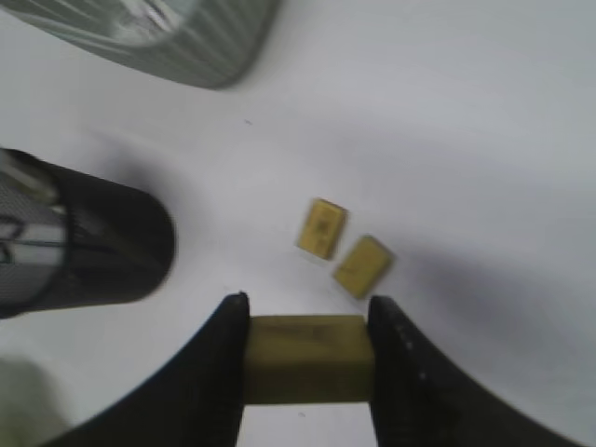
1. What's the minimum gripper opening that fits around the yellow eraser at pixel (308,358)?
2.0 cm
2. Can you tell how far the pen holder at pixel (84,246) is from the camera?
22.9 cm
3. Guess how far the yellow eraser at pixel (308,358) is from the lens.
10.1 cm
